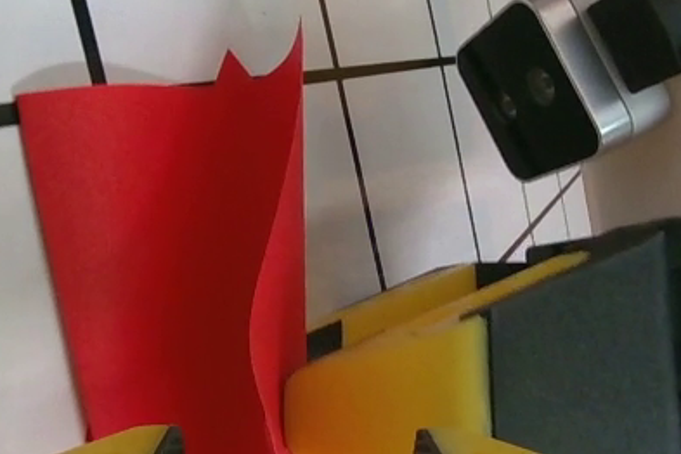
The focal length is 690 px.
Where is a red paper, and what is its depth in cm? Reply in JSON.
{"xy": [167, 188], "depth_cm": 14.0}
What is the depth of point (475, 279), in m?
0.175
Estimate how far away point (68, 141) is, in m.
0.120
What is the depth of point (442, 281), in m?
0.174
